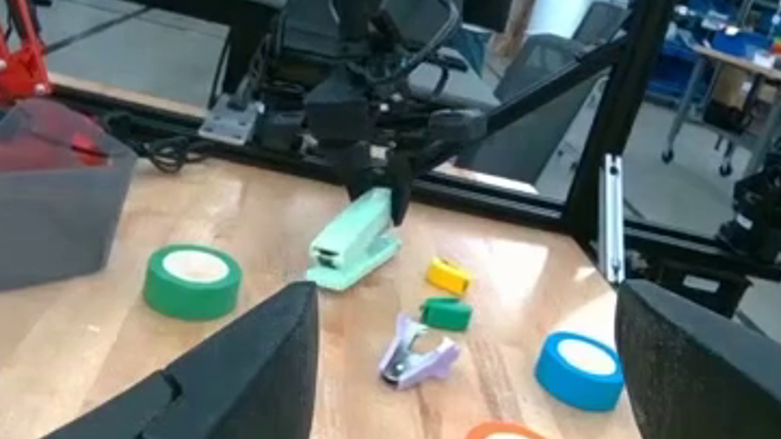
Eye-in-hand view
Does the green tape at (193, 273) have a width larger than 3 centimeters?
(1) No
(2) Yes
(2)
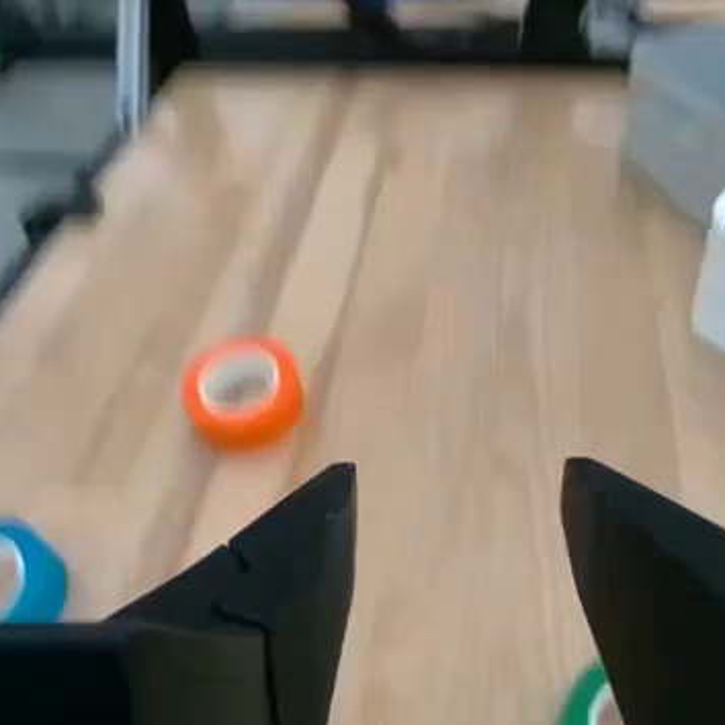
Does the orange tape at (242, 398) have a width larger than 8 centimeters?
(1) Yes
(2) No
(2)
